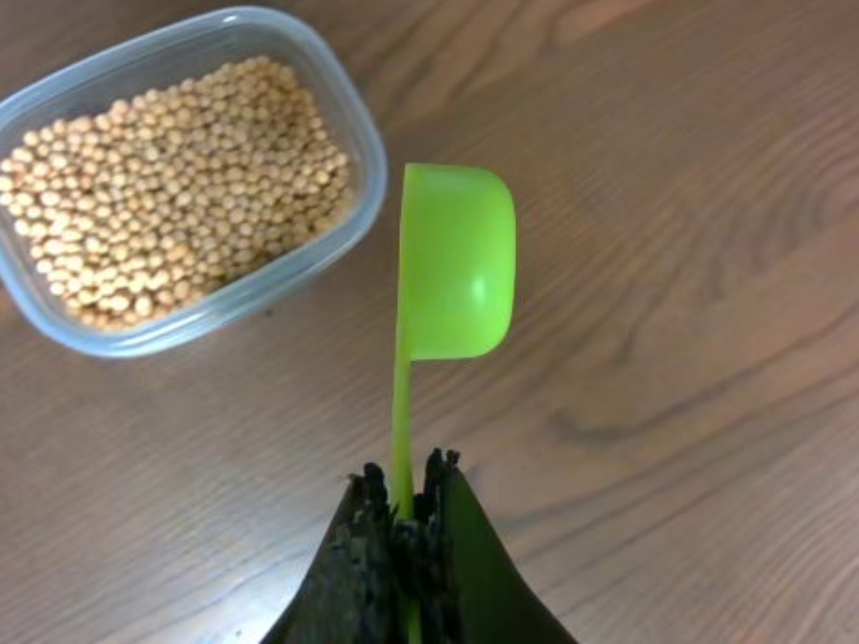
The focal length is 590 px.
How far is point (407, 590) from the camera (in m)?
0.07
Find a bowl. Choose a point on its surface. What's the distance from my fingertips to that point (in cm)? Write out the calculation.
Where the fingertips would meet: at (389, 530), depth ≈ 9.5 cm
Bowl: at (184, 51), depth ≈ 25.4 cm
Ahead = object depth - fingertip depth = 25.4 - 9.5 = 15.9 cm
Right of the fingertips ≈ -8.9 cm
Down from the fingertips ≈ -14.9 cm
Distance = sqrt(ahead^2 + right^2 + down^2) = sqrt(15.9^2 + (-8.9)^2 + (-14.9)^2) = 23.5 cm
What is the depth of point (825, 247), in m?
0.36
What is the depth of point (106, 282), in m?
0.24
